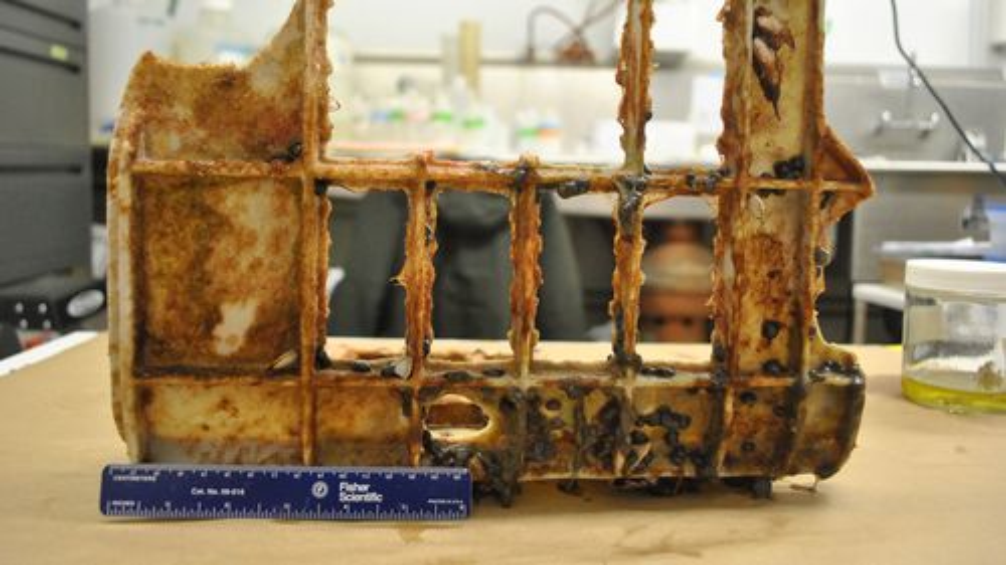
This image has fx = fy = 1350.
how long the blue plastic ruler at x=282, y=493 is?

15.8 cm

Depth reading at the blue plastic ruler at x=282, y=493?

58.3 cm

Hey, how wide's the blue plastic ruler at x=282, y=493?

2.1 cm

